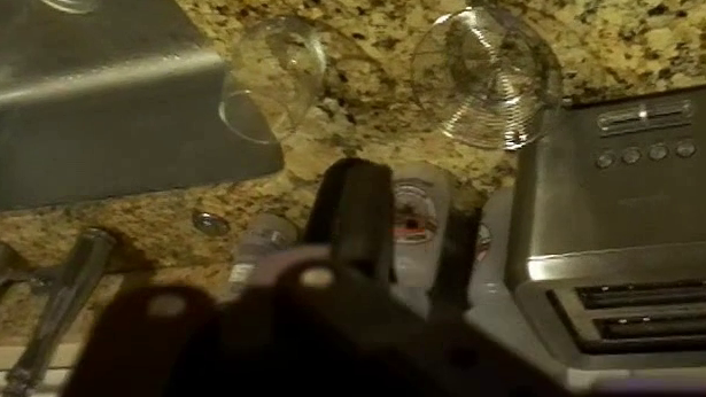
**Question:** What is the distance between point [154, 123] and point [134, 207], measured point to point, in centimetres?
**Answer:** 13

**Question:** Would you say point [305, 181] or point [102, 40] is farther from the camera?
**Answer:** point [102, 40]

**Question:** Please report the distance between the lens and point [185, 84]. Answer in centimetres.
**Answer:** 125

